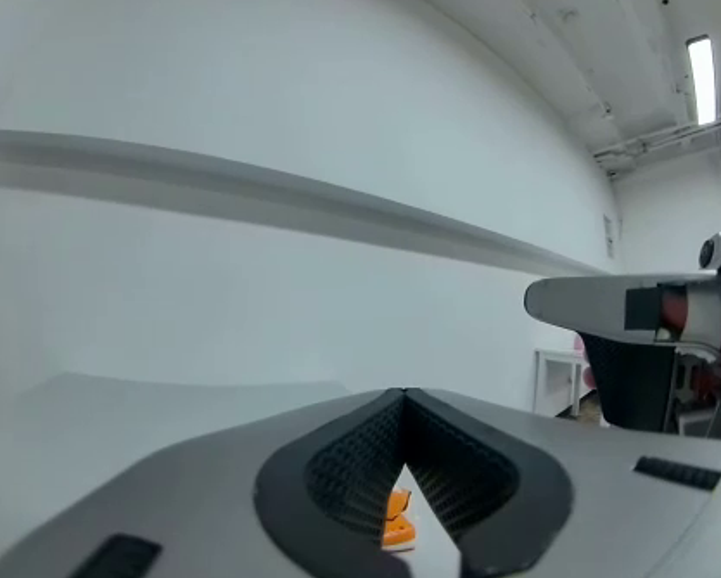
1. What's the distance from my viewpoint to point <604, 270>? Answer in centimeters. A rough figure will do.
About 199 centimeters
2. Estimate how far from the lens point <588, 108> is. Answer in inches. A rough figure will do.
About 62 inches
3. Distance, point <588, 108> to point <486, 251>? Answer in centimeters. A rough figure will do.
About 208 centimeters
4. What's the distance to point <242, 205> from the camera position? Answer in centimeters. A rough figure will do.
About 88 centimeters
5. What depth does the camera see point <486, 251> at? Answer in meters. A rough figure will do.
About 1.39 meters
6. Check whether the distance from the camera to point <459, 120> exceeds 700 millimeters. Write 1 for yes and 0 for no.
1
